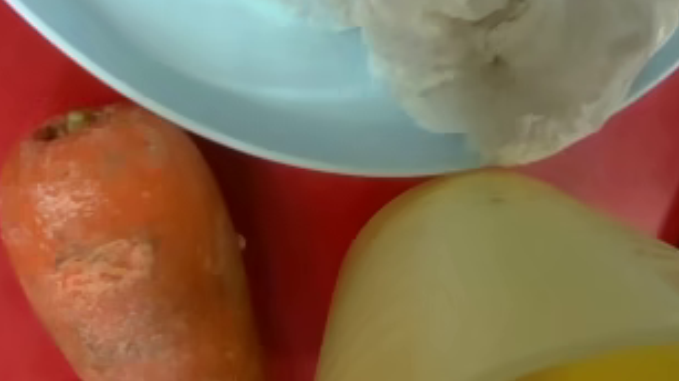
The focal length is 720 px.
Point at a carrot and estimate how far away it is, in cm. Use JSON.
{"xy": [113, 220], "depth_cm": 10.4}
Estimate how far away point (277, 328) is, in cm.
15.7
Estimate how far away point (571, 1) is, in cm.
12.1
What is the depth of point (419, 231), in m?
0.126
